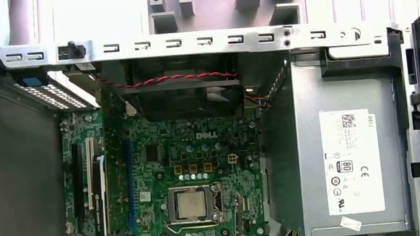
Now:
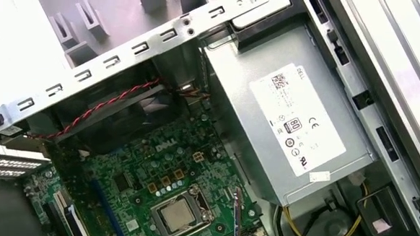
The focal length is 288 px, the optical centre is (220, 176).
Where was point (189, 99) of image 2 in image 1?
[247, 102]
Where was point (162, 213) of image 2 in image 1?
[177, 196]
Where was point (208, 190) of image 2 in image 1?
[229, 193]
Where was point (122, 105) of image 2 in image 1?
[195, 84]
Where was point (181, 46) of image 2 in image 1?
[272, 52]
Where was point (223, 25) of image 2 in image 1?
[316, 49]
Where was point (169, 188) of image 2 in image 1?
[193, 177]
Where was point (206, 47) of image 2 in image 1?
[293, 62]
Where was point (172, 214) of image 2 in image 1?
[186, 202]
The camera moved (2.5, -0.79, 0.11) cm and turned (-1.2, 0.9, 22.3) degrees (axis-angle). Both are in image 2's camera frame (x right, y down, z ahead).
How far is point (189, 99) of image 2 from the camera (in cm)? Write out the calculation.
In image 1: (247, 102)
Lens distortion: small
With the camera's turn undone = (247, 102) rotated by (1.2, -0.9, -22.3) degrees = (211, 92)
Disparity in x = 211 - 189 = 22 px
Pixels from centre = 211 - 220 = -9 px
Depth = (focal length * move right - pixels from centre * move ahead) / disparity = (288 * 2.5 - (-9) * 0.11) / 22 = (720 - (-0.99)) / 22 = 720.99 / 22 = 32.8 cm
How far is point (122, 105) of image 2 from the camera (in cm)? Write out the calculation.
In image 1: (195, 84)
Lens distortion: small
With the camera's turn undone = (195, 84) rotated by (1.2, -0.9, -22.3) degrees = (156, 95)
Disparity in x = 156 - 122 = 34 px
Pixels from centre = 156 - 220 = -64 px
Depth = (focal length * move right - pixels from centre * move ahead) / disparity = (288 * 2.5 - (-64) * 0.11) / 34 = (720 - (-7.04)) / 34 = 727.04 / 34 = 21.4 cm
